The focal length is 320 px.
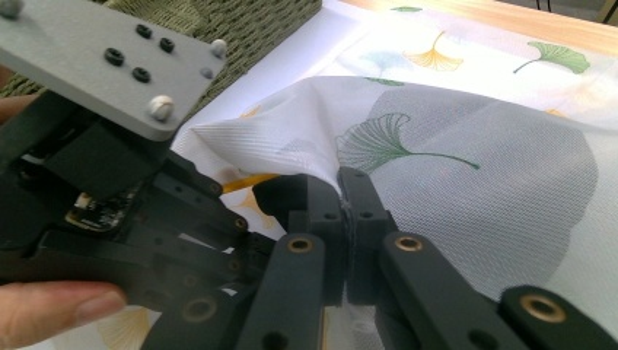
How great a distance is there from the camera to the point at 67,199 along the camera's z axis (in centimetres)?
10.2

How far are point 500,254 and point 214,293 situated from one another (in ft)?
0.565

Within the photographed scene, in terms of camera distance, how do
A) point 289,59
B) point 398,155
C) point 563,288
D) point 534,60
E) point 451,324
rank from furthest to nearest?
1. point 289,59
2. point 534,60
3. point 398,155
4. point 563,288
5. point 451,324

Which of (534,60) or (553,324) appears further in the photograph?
(534,60)

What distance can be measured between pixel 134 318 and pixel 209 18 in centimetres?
26.1

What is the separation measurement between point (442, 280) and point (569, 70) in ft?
0.975

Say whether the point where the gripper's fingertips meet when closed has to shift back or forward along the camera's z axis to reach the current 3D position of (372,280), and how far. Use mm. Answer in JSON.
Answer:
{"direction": "back", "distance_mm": 32}

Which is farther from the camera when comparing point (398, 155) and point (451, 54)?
point (451, 54)

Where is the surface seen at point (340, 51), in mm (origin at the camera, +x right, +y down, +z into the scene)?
(33, -129, 332)

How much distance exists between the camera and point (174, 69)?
0.304ft

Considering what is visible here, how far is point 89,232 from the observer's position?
4.17 inches

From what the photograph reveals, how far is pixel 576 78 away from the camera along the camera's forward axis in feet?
0.836

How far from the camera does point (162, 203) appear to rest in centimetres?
11.8

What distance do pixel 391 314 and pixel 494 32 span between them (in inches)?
12.82

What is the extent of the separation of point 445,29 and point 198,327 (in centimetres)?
35.2

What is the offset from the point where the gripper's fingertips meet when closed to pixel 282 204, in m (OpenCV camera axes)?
(-0.021, 0.007, 0.030)

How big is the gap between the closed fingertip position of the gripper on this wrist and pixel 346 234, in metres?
0.030

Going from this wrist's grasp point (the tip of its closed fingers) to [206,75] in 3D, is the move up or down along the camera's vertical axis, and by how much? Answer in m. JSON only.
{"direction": "up", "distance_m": 0.039}

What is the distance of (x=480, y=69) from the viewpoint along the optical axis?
0.281 metres

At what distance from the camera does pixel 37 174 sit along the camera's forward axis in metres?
0.094

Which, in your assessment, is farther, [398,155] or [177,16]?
[177,16]

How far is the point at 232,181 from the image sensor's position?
0.171 m

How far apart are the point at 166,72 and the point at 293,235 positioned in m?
0.059

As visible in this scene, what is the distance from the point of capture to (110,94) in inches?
2.83

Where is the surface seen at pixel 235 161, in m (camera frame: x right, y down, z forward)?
(-0.038, -0.007, 0.163)

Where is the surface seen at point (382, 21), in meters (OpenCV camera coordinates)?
(0.081, -0.168, 0.346)

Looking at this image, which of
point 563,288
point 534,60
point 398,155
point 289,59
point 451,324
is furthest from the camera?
point 289,59
